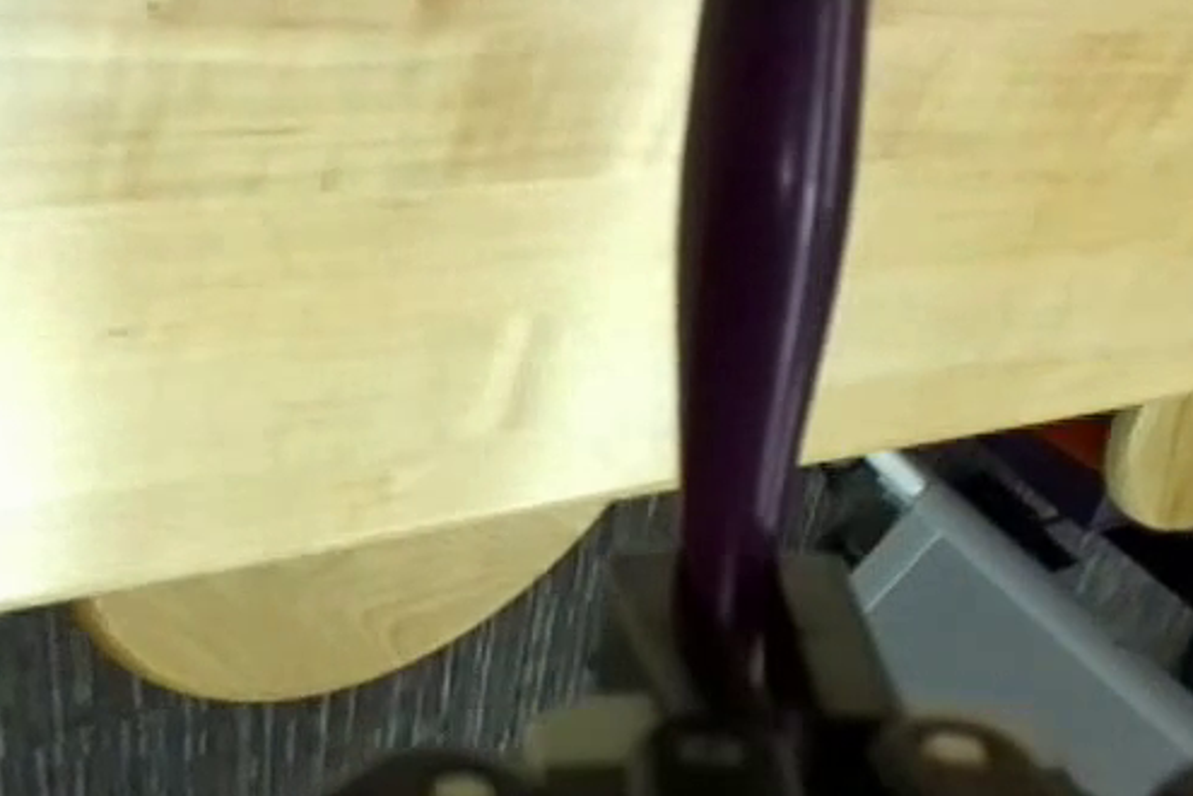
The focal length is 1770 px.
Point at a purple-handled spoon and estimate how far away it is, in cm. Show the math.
Pixel: (774, 30)
Edge pixels: (686, 152), (854, 171)
Apparent size = √((854 - 686)² + (171 - 152)²) = 169 px
Actual size ≈ 1.4 cm
Distance = focal length × actual size / apparent size = 1770 × 1.4 / 169 = 14.7 cm
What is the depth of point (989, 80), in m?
0.330
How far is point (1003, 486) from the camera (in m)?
2.163
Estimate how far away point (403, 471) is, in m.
0.314
